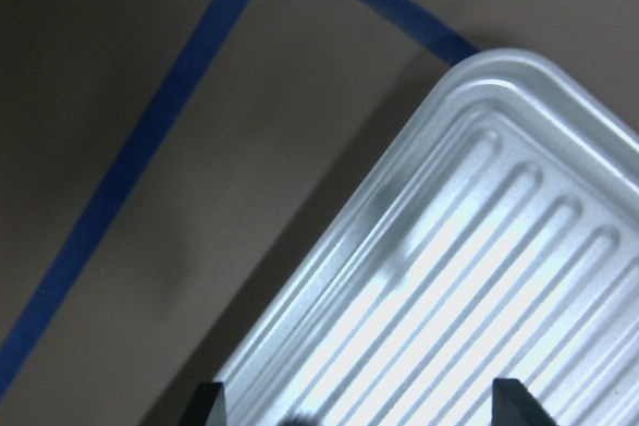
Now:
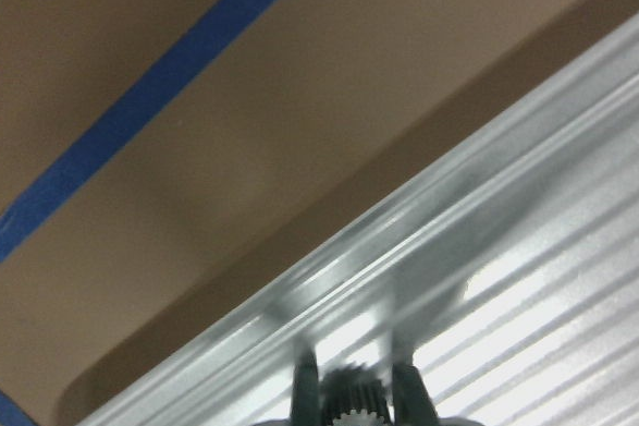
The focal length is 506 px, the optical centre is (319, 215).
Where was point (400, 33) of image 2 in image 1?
[253, 168]
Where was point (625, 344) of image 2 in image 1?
[501, 341]
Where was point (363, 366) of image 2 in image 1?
[309, 413]
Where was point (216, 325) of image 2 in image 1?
hidden
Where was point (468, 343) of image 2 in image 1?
[382, 376]
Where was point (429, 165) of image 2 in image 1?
[307, 254]
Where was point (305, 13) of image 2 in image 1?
[178, 174]
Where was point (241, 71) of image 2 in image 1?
[144, 228]
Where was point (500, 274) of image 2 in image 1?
[387, 318]
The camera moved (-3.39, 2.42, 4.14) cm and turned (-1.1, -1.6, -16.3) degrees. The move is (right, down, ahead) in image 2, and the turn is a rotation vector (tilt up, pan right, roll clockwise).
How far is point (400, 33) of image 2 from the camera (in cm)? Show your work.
Same point in image 1: (253, 168)
Lens distortion: small
Without the rotation = (253, 168) rotated by (1.1, 1.6, 16.3) degrees = (284, 144)
Parallax in x = 284 - 400 = -116 px
Pixels from centre = 284 - 319 = -35 px
Depth = (focal length · move right - pixels from centre · move ahead) / parallax = (506 · (-3.39) - (-35) · 4.14) / (-116) = (-1715.34 - (-144.9)) / (-116) = -1570.44 / (-116) = 13.5 cm
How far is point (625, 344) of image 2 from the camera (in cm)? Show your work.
Same point in image 1: (501, 341)
Lens distortion: small
Without the rotation = (501, 341) rotated by (1.1, 1.6, 16.3) degrees = (474, 380)
Parallax in x = 474 - 625 = -151 px
Pixels from centre = 474 - 319 = 155 px
Depth = (focal length · move right - pixels from centre · move ahead) / parallax = (506 · (-3.39) - 155 · 4.14) / (-151) = (-1715.34 - 641.7) / (-151) = -2357.04 / (-151) = 15.6 cm
